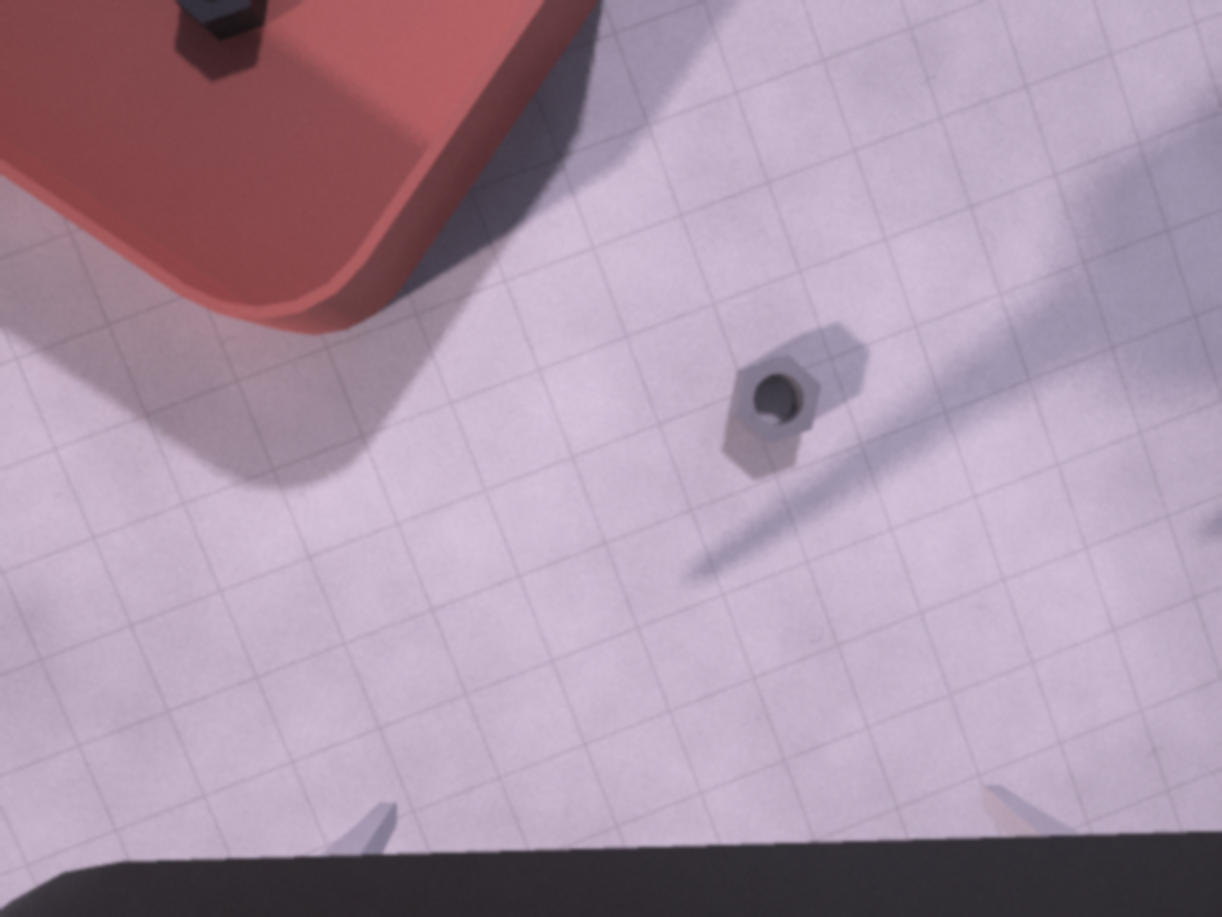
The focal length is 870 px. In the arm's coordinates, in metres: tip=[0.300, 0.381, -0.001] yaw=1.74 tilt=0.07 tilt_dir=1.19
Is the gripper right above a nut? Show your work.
Nut: at (800, 400)
Spot straight below the gripper: (661, 717)
Offset right in the picture ≈ 0.030 m
Offset up in the picture ≈ 0.068 m
Picture right, in the arm's axes = (cos(yaw), sin(yaw)) = (cos(1.74), sin(1.74)) = (-0.168, 0.986)
Picture up, in the arm's axes = (-sin(yaw), cos(yaw)) = (-0.986, -0.168)
Move = offset right * picture right + offset up * picture up = 0.030 * (-0.168, 0.986) + 0.068 * (-0.986, -0.168) = (-0.072, 0.018) m
New position = tip + move = (0.300, 0.381) + (-0.072, 0.018) = (0.228, 0.399) m
Length of the move = sqrt((-0.072)^2 + 0.018^2) = 0.074 m
Lined up (within 0.02 m)? 0.074 >= 0.02, so no
